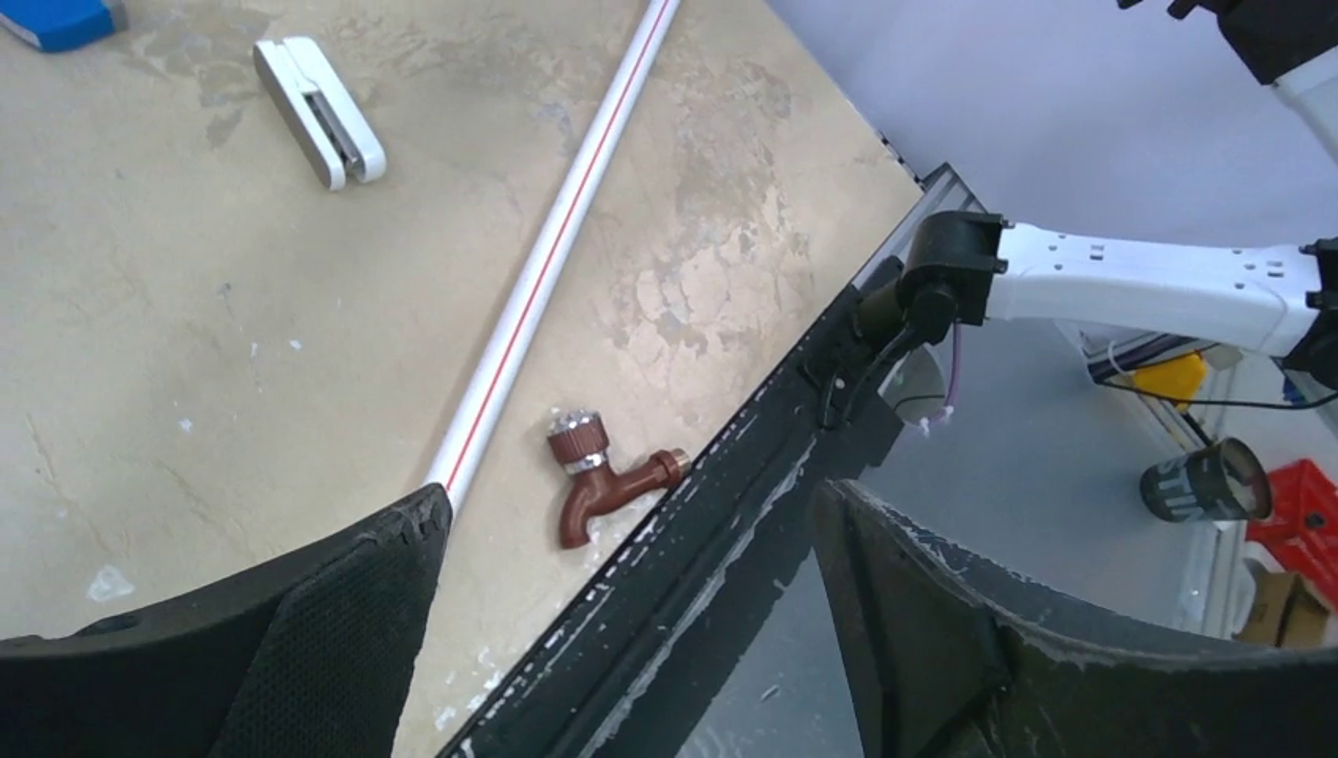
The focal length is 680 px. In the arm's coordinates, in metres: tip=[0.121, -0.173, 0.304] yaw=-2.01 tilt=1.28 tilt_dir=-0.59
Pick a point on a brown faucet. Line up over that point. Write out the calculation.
Brown faucet: pixel (606, 490)
Spot straight below the gripper: (430, 611)
Gap right in the image ≈ 0.098 m
Gap up in the image ≈ 0.079 m
Image right, in the arm's axes = (cos(yaw), sin(yaw)) = (cos(-2.01), sin(-2.01)) = (-0.425, -0.905)
Image up, in the arm's axes = (-sin(yaw), cos(yaw)) = (0.905, -0.425)
Move = gap right · image right + gap up · image up = 0.098 · (-0.425, -0.905) + 0.079 · (0.905, -0.425) = (0.030, -0.122) m
New position = tip + move = (0.121, -0.173) + (0.030, -0.122) = (0.151, -0.295) m
Length of the move = √(0.030² + (-0.122)²) = 0.126 m
Lined up before moving (within 0.02 m)? 0.126 ≥ 0.02, so no
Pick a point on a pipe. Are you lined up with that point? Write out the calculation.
Pipe: pixel (453, 469)
Spot straight below the gripper: (430, 611)
Gap right in the image ≈ -0.001 m
Gap up in the image ≈ 0.078 m
Image right, in the arm's axes = (cos(yaw), sin(yaw)) = (cos(-2.01), sin(-2.01)) = (-0.425, -0.905)
Image up, in the arm's axes = (-sin(yaw), cos(yaw)) = (0.905, -0.425)
Move = gap right · image right + gap up · image up = -0.001 · (-0.425, -0.905) + 0.078 · (0.905, -0.425) = (0.071, -0.032) m
New position = tip + move = (0.121, -0.173) + (0.071, -0.032) = (0.192, -0.205) m
Length of the move = √(0.071² + (-0.032)²) = 0.078 m
Lined up (within 0.02 m)? 0.078 ≥ 0.02, so no
